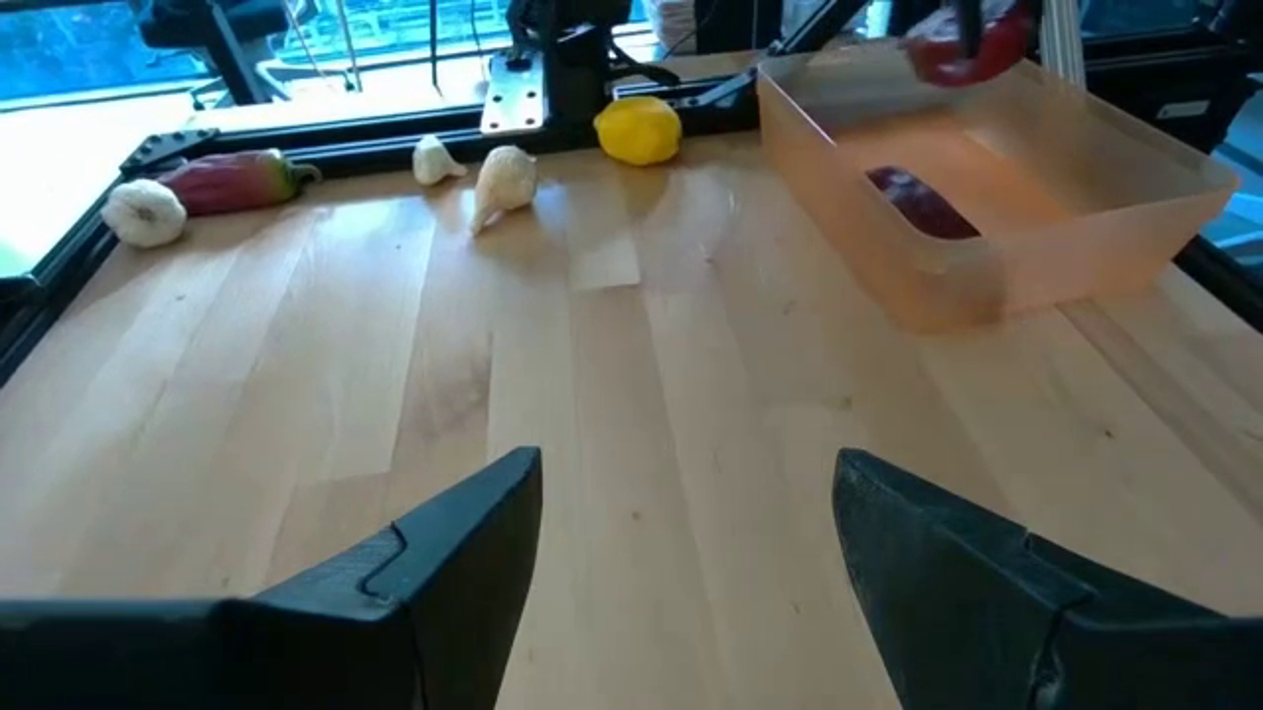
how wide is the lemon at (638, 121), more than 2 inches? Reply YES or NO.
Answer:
YES
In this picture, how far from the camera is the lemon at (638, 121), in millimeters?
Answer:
491
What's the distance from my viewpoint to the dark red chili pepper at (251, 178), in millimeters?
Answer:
485
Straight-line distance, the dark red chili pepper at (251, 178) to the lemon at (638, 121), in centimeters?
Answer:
30
